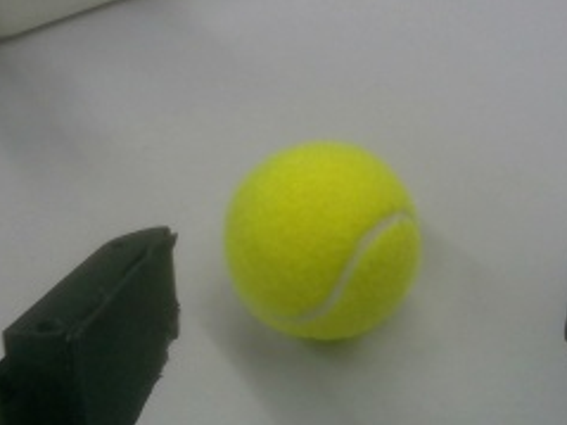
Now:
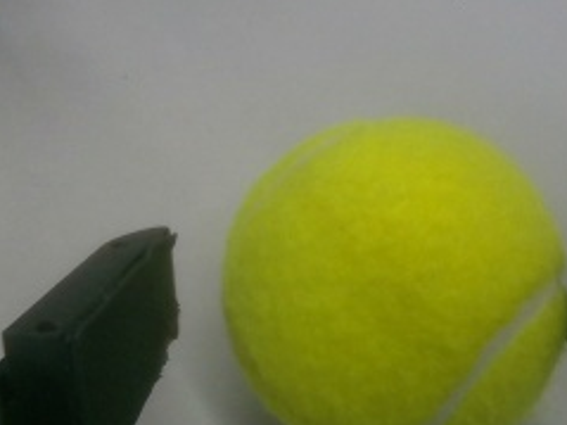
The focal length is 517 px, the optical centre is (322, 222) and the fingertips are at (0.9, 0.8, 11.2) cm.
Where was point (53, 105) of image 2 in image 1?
[87, 164]
